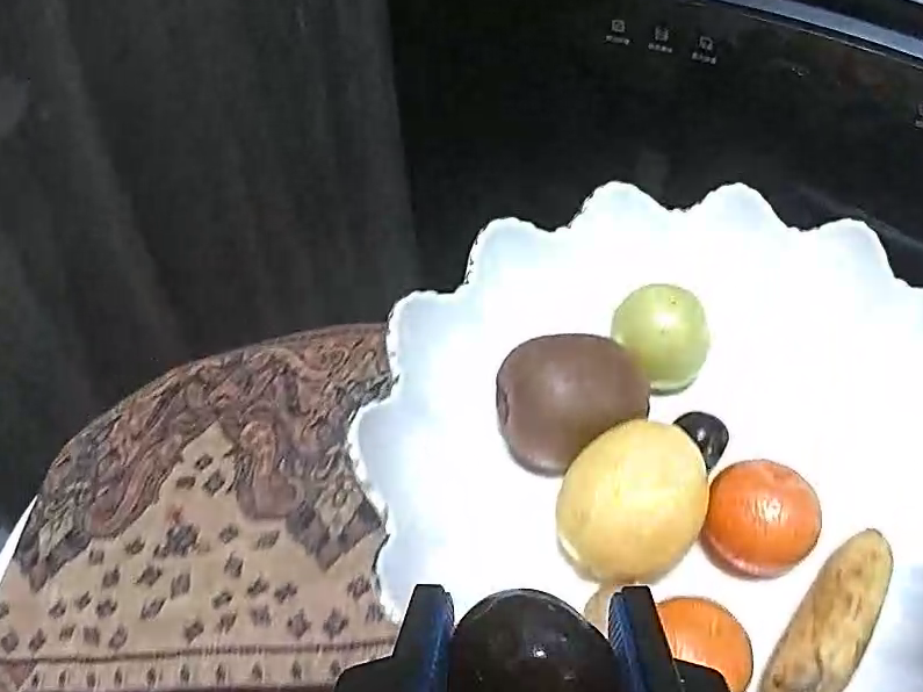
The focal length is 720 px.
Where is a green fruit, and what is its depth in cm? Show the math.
Location: (662, 331)
Opposite edges: (635, 290), (697, 374)
Apparent span = sqrt((697 - 635)^2 + (374 - 290)^2) = 104 px
Actual span ≈ 4.7 cm
Distance from the camera = focal length * actual span / apparent span = 720 * 4.7 / 104 = 32.5 cm
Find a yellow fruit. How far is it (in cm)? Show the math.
Location: (633, 499)
Opposite edges: (569, 562), (697, 446)
Apparent span = sqrt((697 - 569)^2 + (562 - 446)^2) = 173 px
Actual span ≈ 6.3 cm
Distance from the camera = focal length * actual span / apparent span = 720 * 6.3 / 173 = 26.2 cm
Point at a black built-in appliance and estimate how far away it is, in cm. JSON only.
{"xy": [772, 102], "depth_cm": 37.9}
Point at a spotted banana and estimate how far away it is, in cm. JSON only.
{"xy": [827, 625], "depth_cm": 23.6}
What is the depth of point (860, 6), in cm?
31.2
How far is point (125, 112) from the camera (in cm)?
33.5
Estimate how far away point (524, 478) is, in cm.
30.3
